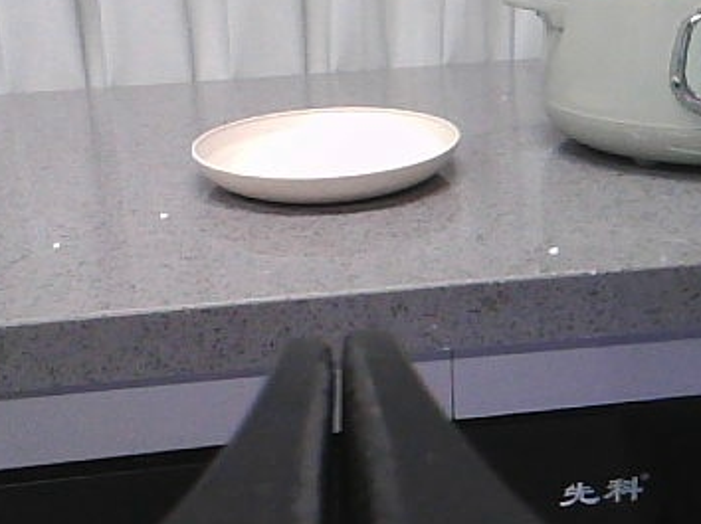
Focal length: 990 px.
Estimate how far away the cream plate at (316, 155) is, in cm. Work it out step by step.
Physical size ≈ 19.1 cm
Edges: (193, 155), (450, 155)
Apparent size = 450 − 193 = 257 px
Distance = focal length × physical size ÷ apparent size = 990 × 19.1 ÷ 257 = 73.6 cm
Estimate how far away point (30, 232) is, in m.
0.64
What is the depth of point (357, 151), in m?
0.76
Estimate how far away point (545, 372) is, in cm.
55.3
